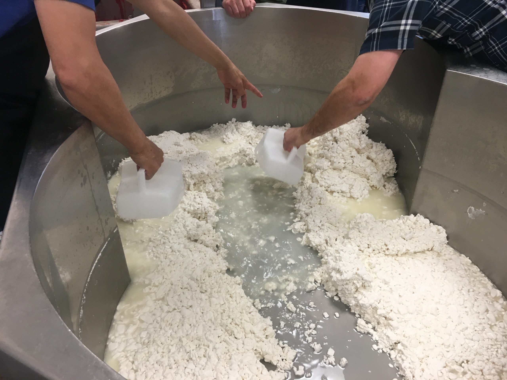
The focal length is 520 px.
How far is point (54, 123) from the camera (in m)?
1.095
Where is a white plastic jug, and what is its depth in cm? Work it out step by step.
Position in the image: (149, 191)
Endpoints: (116, 203), (182, 179)
Apparent size = √((182 − 116)² + (203 − 179)²) = 70 px
Real size ≈ 18.0 cm
Depth = focal length × real size / apparent size = 520 × 18.0 / 70 = 133.7 cm
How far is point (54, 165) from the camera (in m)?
1.018
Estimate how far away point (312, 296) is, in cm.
132.8
